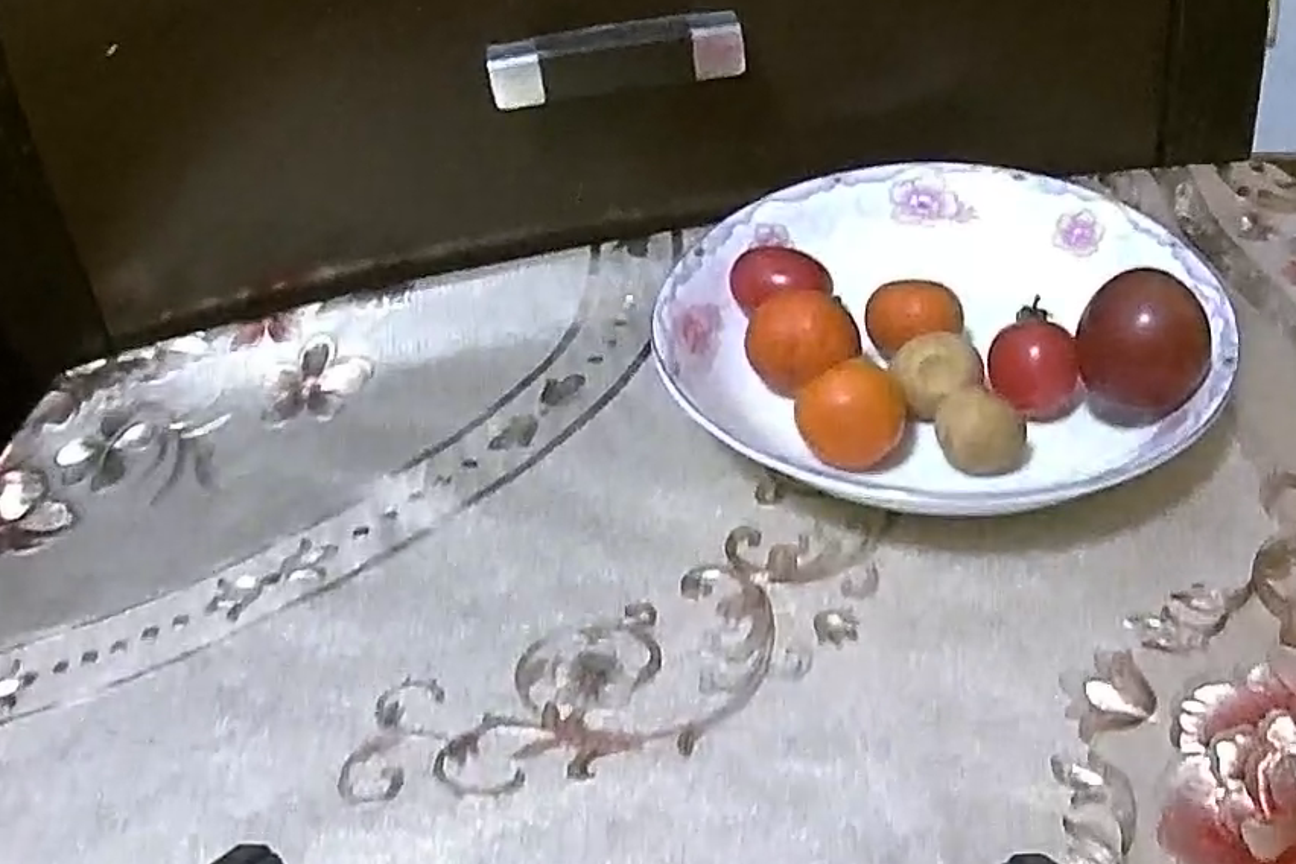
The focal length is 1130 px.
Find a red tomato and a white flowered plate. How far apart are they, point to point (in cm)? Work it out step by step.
Red tomato: pixel (775, 268), depth ≈ 35.3 cm
White flowered plate: pixel (1010, 241), depth ≈ 37.7 cm
Gap across the image ≈ 9.3 cm
Depth gap = 37.7 - 35.3 = 2.4 cm
Total distance = √(gap across the image² + depth gap²) = √(9.3² + 2.4²) = 9.6 cm
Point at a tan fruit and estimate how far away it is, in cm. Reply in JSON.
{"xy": [934, 364], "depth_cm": 31.7}
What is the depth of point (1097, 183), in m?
0.409
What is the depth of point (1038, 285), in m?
0.368
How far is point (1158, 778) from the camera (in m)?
0.247
